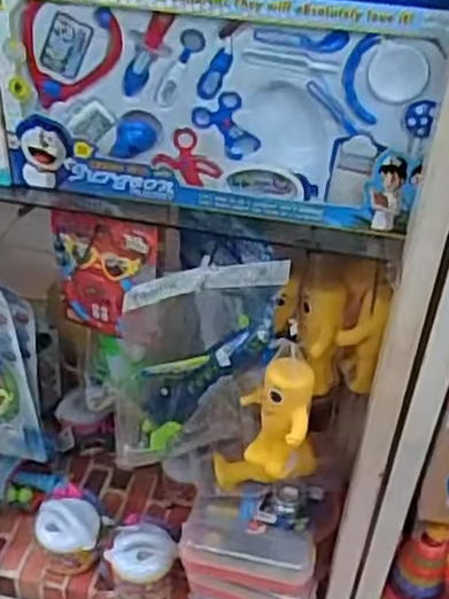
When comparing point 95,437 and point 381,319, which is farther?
point 95,437

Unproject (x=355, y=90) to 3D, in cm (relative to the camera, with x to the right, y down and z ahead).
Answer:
(14.0, -22.4, 89.3)

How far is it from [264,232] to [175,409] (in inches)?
12.56

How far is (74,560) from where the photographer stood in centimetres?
149.4

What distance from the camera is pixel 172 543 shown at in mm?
1473

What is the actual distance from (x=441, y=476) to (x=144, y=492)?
718 mm

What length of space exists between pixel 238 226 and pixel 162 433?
35.5cm

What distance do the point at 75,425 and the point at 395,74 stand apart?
1.070 metres

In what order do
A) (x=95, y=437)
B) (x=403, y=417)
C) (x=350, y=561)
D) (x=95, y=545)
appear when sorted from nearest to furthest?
1. (x=403, y=417)
2. (x=350, y=561)
3. (x=95, y=545)
4. (x=95, y=437)

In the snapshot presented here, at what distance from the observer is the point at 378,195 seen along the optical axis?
0.945m

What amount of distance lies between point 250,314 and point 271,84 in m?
0.365

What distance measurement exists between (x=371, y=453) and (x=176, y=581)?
0.546 meters

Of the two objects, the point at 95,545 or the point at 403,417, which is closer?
the point at 403,417

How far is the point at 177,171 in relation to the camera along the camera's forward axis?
3.245 feet

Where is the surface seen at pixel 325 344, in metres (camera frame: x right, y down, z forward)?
(0.152, 0.069, 1.229)

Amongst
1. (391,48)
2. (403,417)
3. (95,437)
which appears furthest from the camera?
(95,437)

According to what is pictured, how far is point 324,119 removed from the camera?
92.4 cm

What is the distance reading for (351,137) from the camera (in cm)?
92.9

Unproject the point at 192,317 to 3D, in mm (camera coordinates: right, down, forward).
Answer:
(-50, 28, 1272)

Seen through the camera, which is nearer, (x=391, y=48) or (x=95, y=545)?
(x=391, y=48)

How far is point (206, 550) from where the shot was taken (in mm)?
1332

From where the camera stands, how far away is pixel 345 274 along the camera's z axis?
1.187 m

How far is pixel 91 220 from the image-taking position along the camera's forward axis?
1145 millimetres
